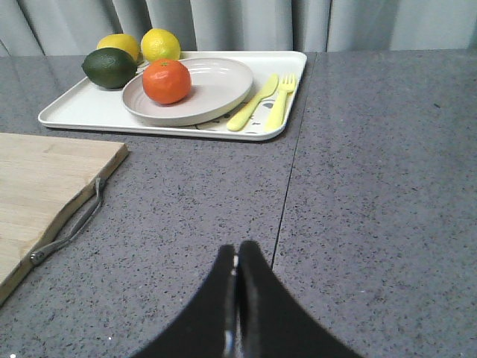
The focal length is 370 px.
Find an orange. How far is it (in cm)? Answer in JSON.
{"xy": [166, 77], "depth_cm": 52.3}
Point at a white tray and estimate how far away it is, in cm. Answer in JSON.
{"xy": [86, 107], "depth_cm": 58.4}
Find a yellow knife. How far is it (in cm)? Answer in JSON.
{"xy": [237, 122], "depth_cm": 48.7}
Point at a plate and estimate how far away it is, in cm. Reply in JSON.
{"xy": [222, 81], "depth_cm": 59.9}
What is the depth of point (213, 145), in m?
0.47
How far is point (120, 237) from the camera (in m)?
0.36
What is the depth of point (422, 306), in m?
0.27
